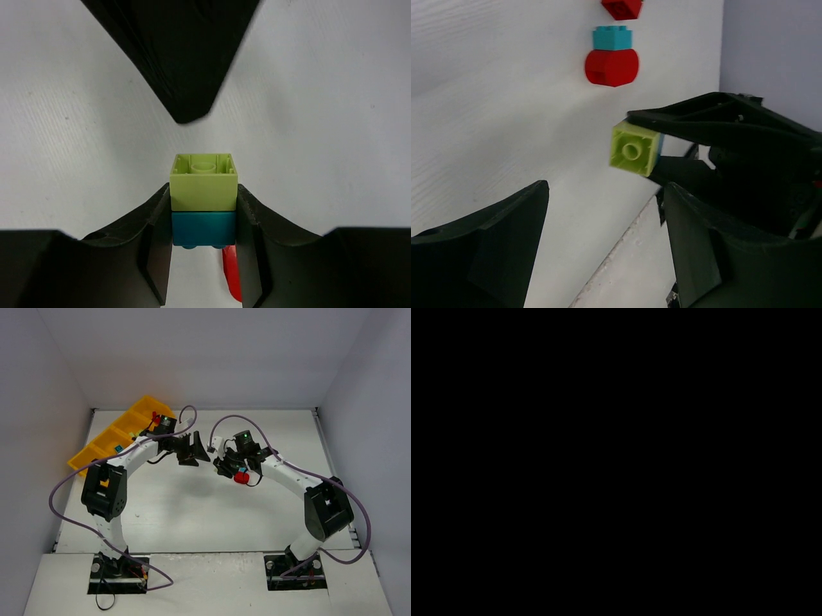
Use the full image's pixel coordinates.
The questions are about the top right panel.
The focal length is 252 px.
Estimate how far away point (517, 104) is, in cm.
22.6
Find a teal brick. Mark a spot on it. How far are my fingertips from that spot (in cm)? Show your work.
Where the fingertips would meet: at (604, 186), depth ≈ 14.9 cm
Teal brick: at (612, 37), depth ≈ 25.8 cm
Forward = object depth − fingertip depth = 25.8 − 14.9 = 10.9 cm
Right of the fingertips ≈ 0.4 cm
Down from the fingertips ≈ -14.1 cm
Total distance = √(forward² + right² + down²) = √(10.9² + 0.4² + (-14.1)²) = 17.8 cm
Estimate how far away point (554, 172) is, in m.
0.286
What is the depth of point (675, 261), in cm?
11.9
